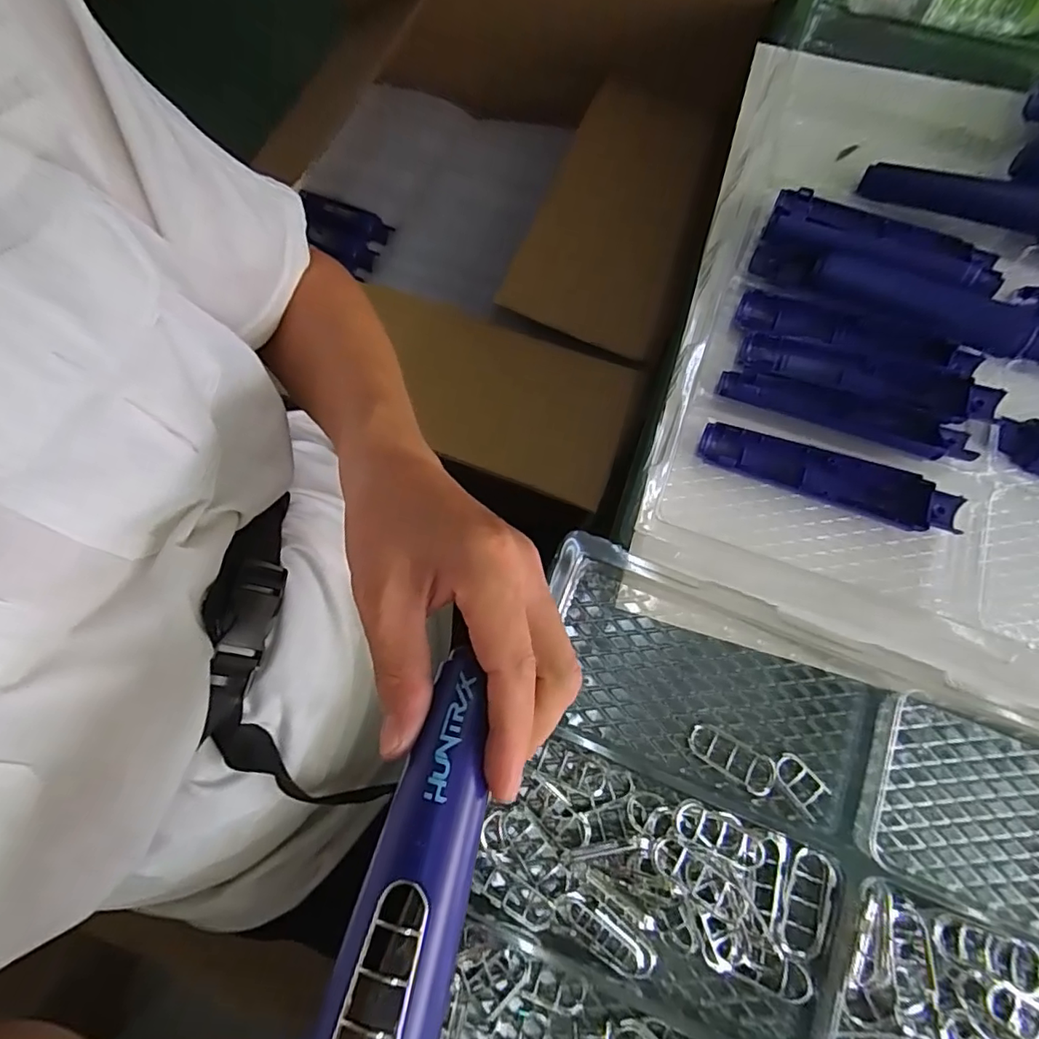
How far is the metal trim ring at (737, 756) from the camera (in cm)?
32.9
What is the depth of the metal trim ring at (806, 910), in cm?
30.2
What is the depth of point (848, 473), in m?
0.37
